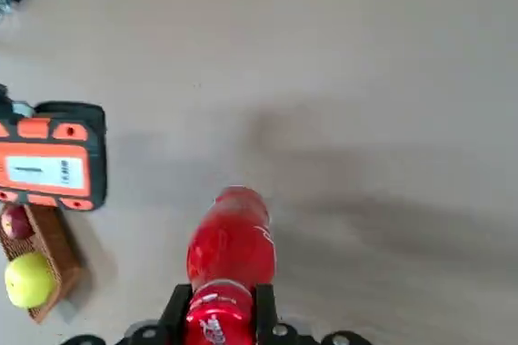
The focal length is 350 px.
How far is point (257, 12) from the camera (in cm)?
45.4
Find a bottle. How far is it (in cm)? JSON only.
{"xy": [231, 249], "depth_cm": 17.0}
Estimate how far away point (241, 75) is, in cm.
47.4
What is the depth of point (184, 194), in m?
0.547
